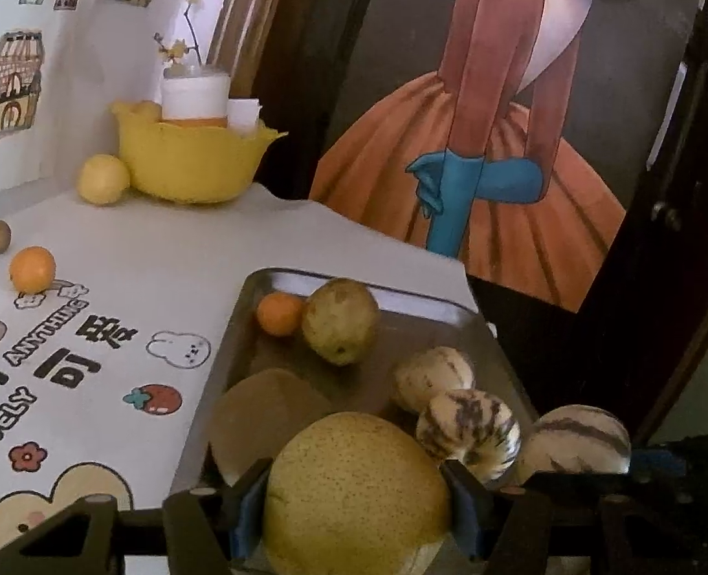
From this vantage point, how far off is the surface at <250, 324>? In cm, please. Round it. About 32 cm
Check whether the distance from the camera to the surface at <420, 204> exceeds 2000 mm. No
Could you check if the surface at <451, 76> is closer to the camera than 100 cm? Yes
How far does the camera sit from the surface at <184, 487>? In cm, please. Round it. About 17 cm
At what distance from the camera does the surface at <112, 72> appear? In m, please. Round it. About 0.49 m
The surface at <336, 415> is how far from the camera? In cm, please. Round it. About 13 cm
